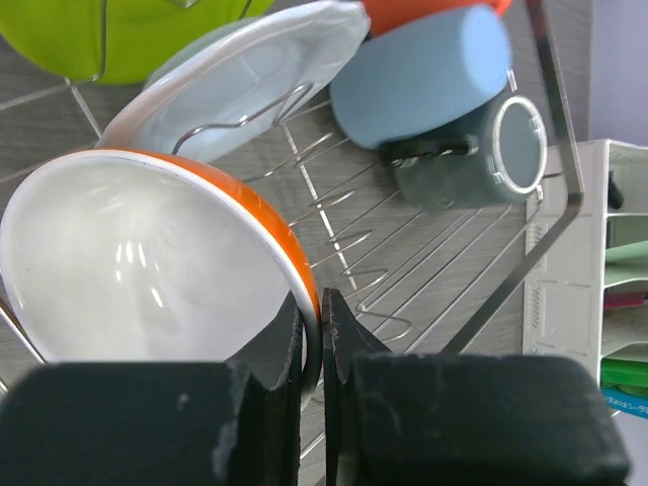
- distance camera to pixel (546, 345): 48.7 cm
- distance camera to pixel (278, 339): 9.2 cm
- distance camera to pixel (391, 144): 29.3 cm
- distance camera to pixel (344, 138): 34.4 cm
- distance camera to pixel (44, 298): 14.6 cm
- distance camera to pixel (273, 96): 20.8 cm
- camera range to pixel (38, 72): 22.5 cm
